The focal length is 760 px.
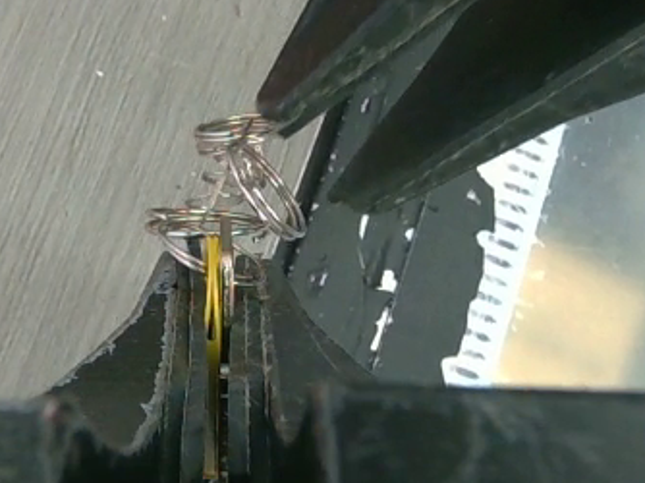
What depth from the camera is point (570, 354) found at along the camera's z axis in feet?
1.486

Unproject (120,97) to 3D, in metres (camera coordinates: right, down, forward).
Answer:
(-0.113, -0.080, 0.410)

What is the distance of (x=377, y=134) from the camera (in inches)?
5.96

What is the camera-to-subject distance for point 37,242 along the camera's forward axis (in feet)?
1.294

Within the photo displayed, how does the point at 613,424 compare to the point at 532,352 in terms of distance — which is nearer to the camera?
the point at 613,424

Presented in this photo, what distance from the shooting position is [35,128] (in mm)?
398

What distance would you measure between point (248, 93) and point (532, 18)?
29.9 cm

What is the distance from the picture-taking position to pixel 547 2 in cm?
14.1

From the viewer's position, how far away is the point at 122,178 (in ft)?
1.334

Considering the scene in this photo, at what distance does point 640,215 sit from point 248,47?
252 millimetres

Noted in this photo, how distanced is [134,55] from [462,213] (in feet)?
0.680

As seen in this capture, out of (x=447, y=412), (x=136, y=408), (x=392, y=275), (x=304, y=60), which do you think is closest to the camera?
(x=447, y=412)

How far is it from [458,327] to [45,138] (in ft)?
0.827

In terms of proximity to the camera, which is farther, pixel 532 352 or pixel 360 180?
pixel 532 352

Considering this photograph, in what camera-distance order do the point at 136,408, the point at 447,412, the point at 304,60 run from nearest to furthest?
the point at 447,412
the point at 136,408
the point at 304,60

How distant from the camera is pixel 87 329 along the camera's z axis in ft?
1.303

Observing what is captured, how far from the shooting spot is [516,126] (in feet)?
0.437

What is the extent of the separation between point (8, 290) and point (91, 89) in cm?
11.8

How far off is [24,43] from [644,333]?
391 mm

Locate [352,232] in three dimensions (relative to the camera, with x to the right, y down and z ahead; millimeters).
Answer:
(16, -6, 431)

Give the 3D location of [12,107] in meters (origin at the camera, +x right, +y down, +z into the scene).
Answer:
(-0.170, -0.073, 0.397)

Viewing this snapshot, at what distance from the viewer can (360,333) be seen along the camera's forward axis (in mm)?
428

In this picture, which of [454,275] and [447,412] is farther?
[454,275]
